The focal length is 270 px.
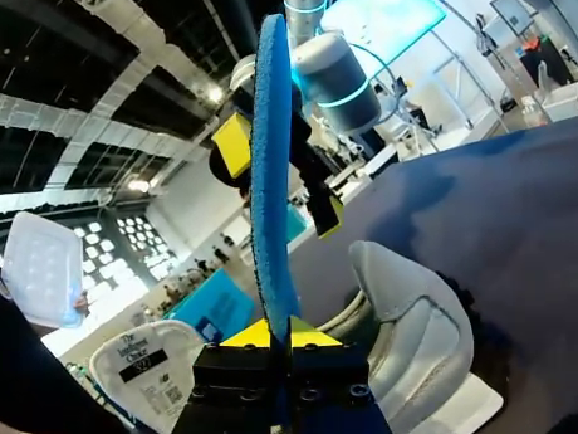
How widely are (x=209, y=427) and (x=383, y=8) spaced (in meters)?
2.230

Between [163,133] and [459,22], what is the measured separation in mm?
7404

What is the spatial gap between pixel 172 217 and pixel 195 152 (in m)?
2.156

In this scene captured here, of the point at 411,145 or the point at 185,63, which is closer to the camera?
the point at 411,145

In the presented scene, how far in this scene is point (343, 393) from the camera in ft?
0.215

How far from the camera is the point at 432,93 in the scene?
9.784 feet

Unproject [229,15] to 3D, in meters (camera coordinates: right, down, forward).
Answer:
(-1.407, -4.864, 4.960)

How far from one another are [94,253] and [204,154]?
4782 mm

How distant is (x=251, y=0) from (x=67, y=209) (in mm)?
7981

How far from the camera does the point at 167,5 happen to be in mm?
3812

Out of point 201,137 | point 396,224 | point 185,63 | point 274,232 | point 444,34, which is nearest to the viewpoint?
point 274,232

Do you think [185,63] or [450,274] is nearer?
[450,274]

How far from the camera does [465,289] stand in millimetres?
190

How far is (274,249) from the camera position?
0.280 feet

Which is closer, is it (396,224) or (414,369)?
(414,369)

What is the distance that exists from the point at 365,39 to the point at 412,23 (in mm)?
415

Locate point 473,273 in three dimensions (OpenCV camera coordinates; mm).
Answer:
(169, 52, 197)

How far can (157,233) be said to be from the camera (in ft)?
26.497

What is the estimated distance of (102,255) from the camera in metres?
6.891

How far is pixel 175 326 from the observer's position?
15.2 centimetres

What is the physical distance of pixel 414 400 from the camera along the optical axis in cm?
9.0

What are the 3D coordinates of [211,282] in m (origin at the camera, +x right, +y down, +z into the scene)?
(-0.184, 0.157, 0.604)

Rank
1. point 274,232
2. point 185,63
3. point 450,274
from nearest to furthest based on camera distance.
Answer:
point 274,232, point 450,274, point 185,63
